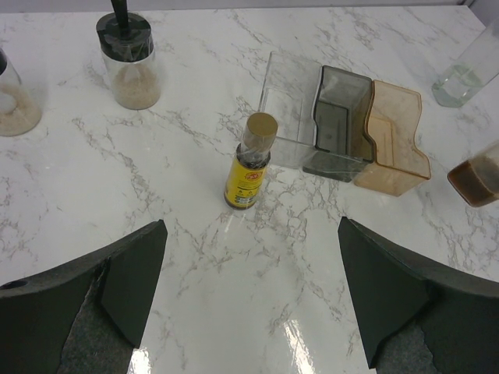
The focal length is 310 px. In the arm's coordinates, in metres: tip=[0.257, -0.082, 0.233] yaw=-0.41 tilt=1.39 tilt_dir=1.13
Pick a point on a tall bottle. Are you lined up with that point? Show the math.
Tall bottle: pixel (252, 159)
Going straight down, the gripper lands at: (218, 299)
Gap right in the picture ≈ 0.020 m
Gap up in the picture ≈ 0.113 m
Picture right, in the arm's axes = (cos(yaw), sin(yaw)) = (cos(-0.41), sin(-0.41)) = (0.917, -0.399)
Picture up, in the arm's axes = (-sin(yaw), cos(yaw)) = (0.399, 0.917)
Move = gap right · picture right + gap up · picture up = 0.020 · (0.917, -0.399) + 0.113 · (0.399, 0.917) = (0.063, 0.096) m
New position = tip + move = (0.257, -0.082) + (0.063, 0.096) = (0.320, 0.014) m
Distance to move = √(0.063² + 0.096²) = 0.115 m
Lined up (within 0.02 m)? 0.115 ≥ 0.02, so no
